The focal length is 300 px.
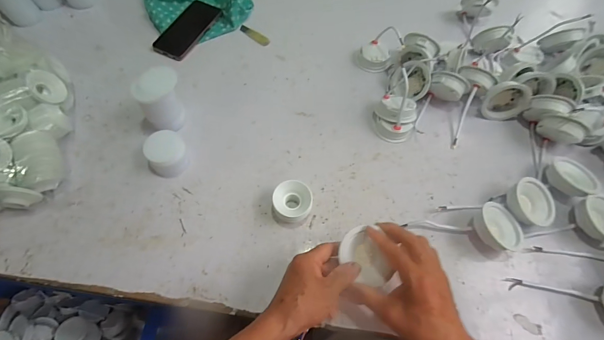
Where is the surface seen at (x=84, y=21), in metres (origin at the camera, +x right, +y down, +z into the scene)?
(-0.499, -0.339, 0.667)

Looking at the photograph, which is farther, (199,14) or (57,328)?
(57,328)

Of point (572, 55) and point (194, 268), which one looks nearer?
point (194, 268)

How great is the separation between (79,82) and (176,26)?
22.7cm

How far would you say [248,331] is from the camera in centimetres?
30.7

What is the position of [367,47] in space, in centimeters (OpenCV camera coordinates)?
(13.1, -24.6, 61.1)

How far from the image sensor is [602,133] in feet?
1.740

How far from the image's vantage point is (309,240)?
44.3 centimetres

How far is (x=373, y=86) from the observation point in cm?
58.3

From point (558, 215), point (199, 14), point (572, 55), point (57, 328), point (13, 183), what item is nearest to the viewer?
point (13, 183)

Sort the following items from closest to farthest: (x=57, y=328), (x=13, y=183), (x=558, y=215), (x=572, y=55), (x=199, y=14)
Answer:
(x=13, y=183)
(x=558, y=215)
(x=572, y=55)
(x=199, y=14)
(x=57, y=328)

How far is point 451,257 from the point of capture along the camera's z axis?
0.442m

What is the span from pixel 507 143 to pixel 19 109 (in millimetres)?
803

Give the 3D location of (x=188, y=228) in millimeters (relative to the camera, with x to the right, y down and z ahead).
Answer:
(-174, 90, 447)

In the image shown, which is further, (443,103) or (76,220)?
(443,103)

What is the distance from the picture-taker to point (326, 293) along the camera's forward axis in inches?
12.71

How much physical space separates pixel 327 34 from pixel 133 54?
1.326ft

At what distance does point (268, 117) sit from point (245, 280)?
0.941 ft

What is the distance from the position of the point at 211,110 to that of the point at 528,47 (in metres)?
0.651

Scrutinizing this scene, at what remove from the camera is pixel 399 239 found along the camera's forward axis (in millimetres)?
354

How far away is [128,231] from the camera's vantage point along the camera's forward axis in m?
0.441

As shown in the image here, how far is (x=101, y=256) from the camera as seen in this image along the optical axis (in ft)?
1.384

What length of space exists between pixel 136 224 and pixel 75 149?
0.191 metres
